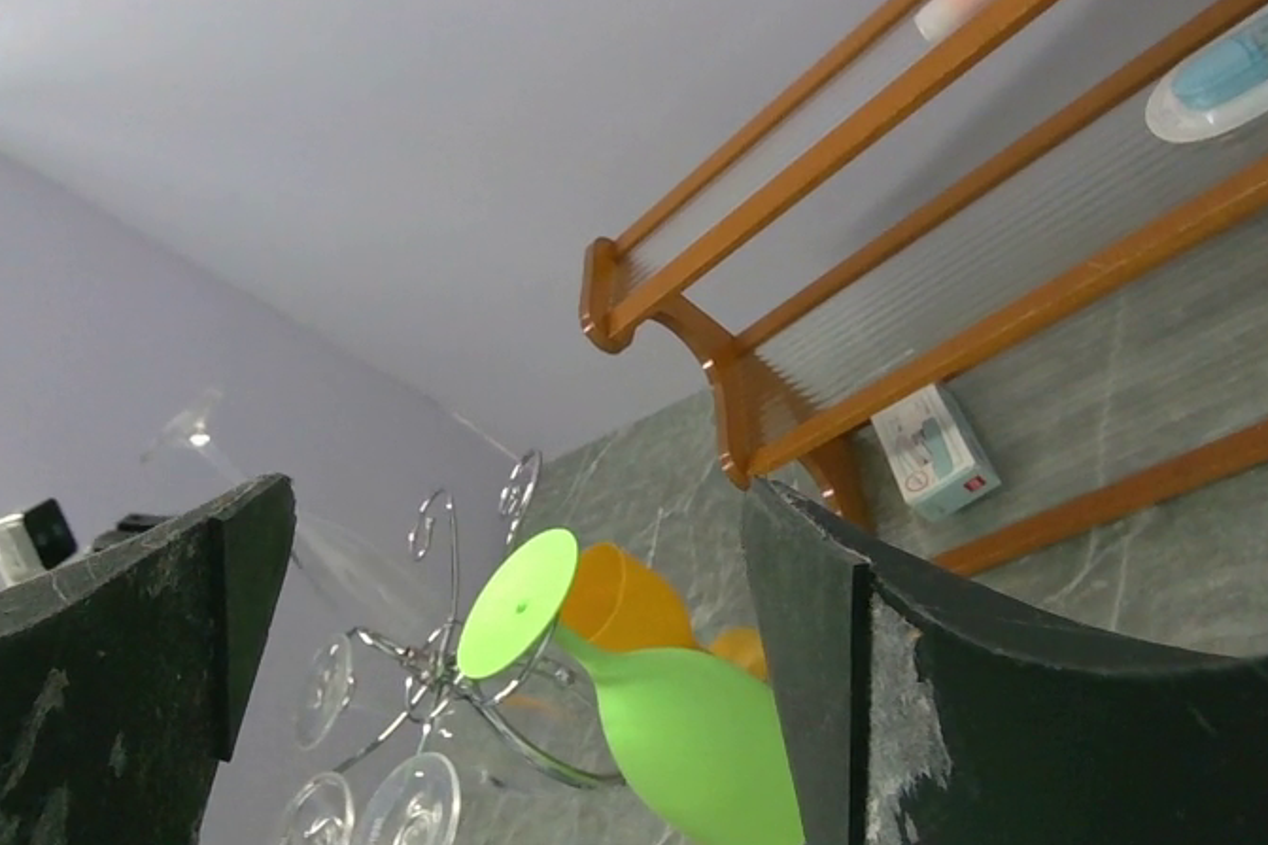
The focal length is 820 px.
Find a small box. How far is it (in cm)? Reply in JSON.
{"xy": [942, 467], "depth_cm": 57.4}
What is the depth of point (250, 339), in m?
1.01
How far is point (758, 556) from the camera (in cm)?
13.9
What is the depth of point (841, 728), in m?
0.10
